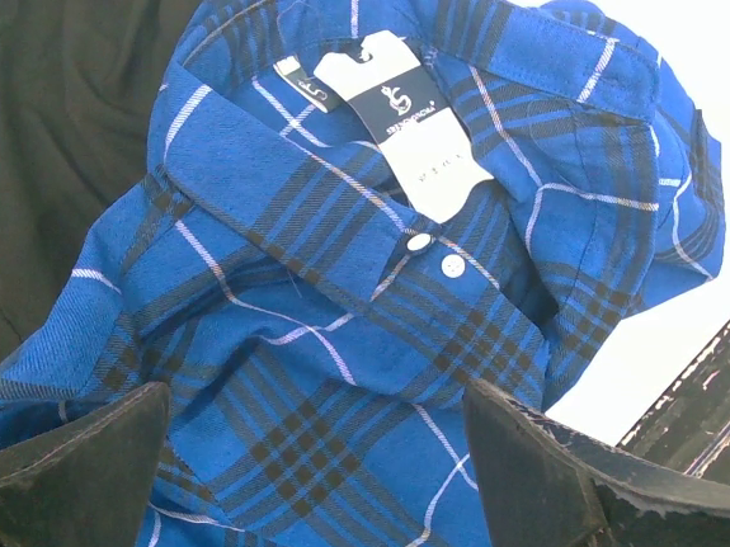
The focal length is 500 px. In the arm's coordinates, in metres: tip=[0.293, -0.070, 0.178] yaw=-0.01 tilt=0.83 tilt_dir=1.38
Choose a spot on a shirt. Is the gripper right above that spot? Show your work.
Shirt: at (253, 279)
Going straight down, the gripper lands at: (288, 358)
Error right in the picture ≈ -0.016 m
Error up in the picture ≈ 0.036 m
Picture right, in the arm's axes = (cos(yaw), sin(yaw)) = (cos(-0.01), sin(-0.01)) = (1.000, -0.010)
Picture up, in the arm's axes = (-sin(yaw), cos(yaw)) = (0.010, 1.000)
Move = error right * picture right + error up * picture up = -0.016 * (1.000, -0.010) + 0.036 * (0.010, 1.000) = (-0.016, 0.036) m
Target = tip + move = (0.293, -0.070) + (-0.016, 0.036) = (0.277, -0.034) m
Distance to move = sqrt((-0.016)^2 + 0.036^2) = 0.039 m
Lined up (within 0.02 m)? 0.039 >= 0.02, so no
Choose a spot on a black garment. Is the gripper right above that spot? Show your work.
Black garment: at (45, 85)
Going straight down, the gripper lands at: (288, 358)
Error right in the picture ≈ -0.120 m
Error up in the picture ≈ 0.136 m
Picture right, in the arm's axes = (cos(yaw), sin(yaw)) = (cos(-0.01), sin(-0.01)) = (1.000, -0.010)
Picture up, in the arm's axes = (-sin(yaw), cos(yaw)) = (0.010, 1.000)
Move = error right * picture right + error up * picture up = -0.120 * (1.000, -0.010) + 0.136 * (0.010, 1.000) = (-0.119, 0.137) m
Target = tip + move = (0.293, -0.070) + (-0.119, 0.137) = (0.174, 0.067) m
Distance to move = sqrt((-0.119)^2 + 0.137^2) = 0.181 m
Lined up (within 0.02 m)? 0.181 >= 0.02, so no
